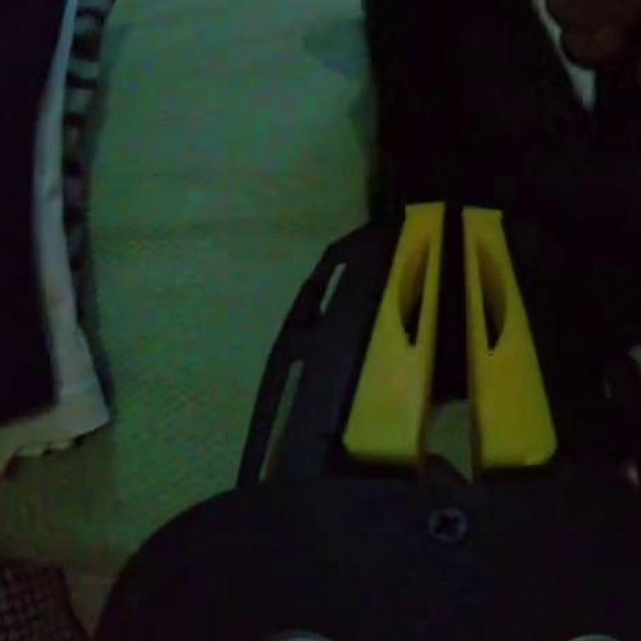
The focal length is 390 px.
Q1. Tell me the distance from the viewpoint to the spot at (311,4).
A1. around 41.5 cm

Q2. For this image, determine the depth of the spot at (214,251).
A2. around 35.4 cm

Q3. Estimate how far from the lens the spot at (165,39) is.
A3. around 40.2 cm

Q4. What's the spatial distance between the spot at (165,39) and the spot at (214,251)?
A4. around 29.9 cm

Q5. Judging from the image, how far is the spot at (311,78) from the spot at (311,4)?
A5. around 14.7 cm

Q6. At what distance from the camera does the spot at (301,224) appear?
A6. around 35.7 cm

